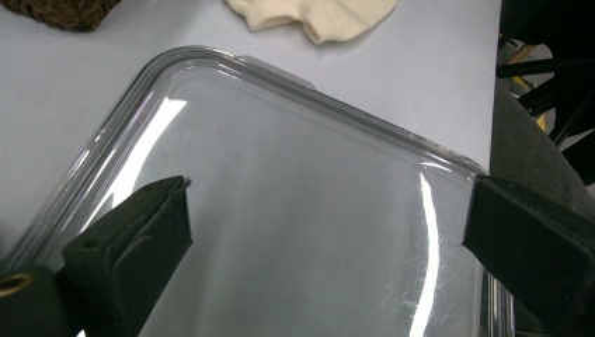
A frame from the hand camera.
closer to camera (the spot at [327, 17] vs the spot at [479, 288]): the spot at [479, 288]
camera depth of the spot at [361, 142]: 16.3 cm
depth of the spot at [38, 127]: 12.2 cm
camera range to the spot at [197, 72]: 15.0 cm
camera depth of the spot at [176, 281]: 11.5 cm
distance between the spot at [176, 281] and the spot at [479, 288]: 14.3 cm
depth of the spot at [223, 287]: 11.9 cm
